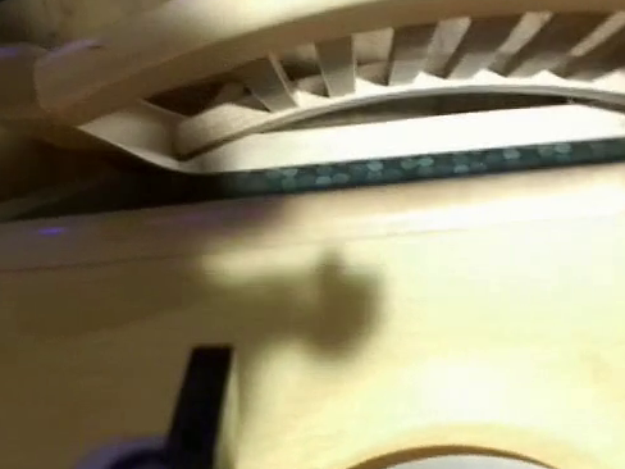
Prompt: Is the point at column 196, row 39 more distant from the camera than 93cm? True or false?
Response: False

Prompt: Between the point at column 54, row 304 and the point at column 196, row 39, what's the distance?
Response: ~21.0cm

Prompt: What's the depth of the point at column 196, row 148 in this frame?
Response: ~70.7cm

